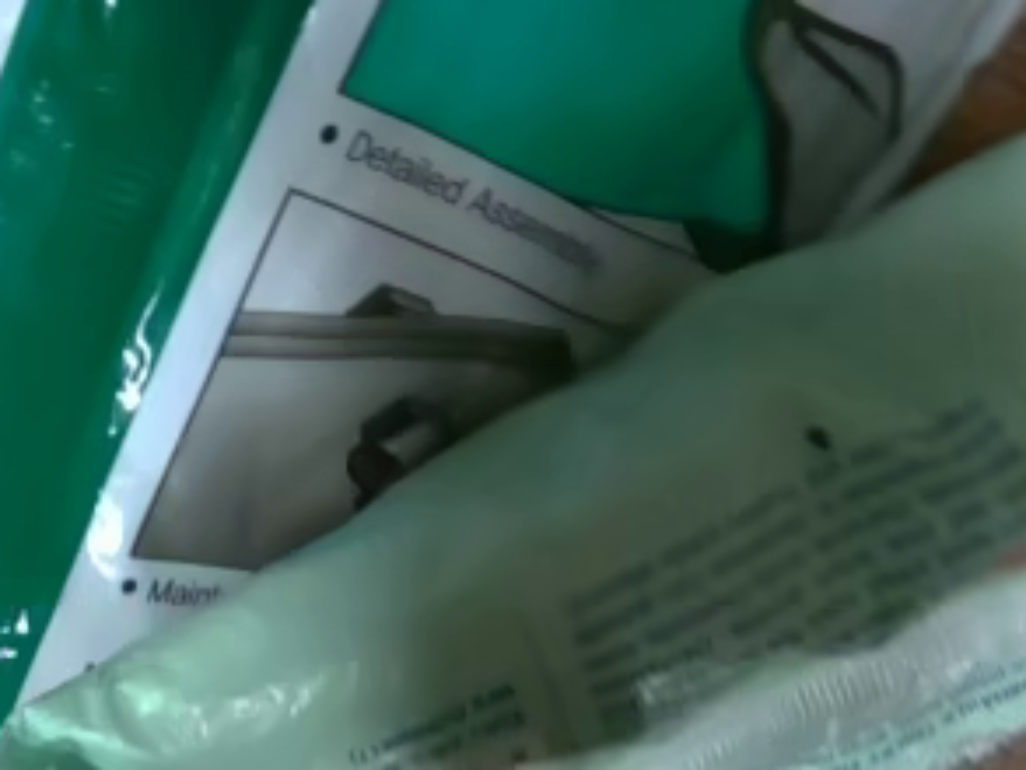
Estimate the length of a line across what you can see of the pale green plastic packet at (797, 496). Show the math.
Real span ≈ 5.1 cm
Opposite edges: (683, 305), (957, 761)
Apparent span = sqrt((957 - 683)^2 + (761 - 305)^2) = 532 px
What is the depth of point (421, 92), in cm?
9.7
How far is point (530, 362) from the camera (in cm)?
11.2
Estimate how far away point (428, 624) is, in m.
0.09
